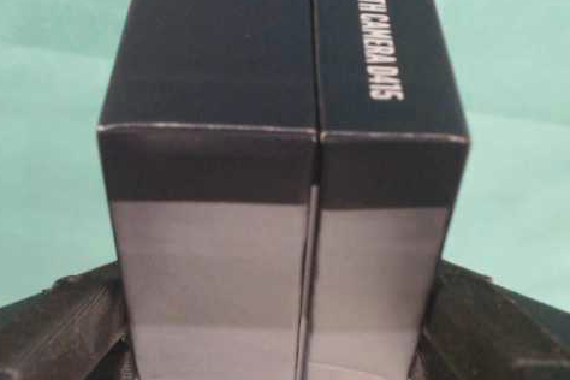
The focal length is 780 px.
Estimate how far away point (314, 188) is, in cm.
10.1
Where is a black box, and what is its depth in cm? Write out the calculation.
Position in the image: (283, 224)
Opposite edges: (113, 226), (447, 226)
Apparent size = 447 - 113 = 334 px
Real size ~ 4.6 cm
Depth = focal length * real size / apparent size = 780 * 4.6 / 334 = 10.7 cm
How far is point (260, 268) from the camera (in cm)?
11.4
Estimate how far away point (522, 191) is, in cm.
44.9
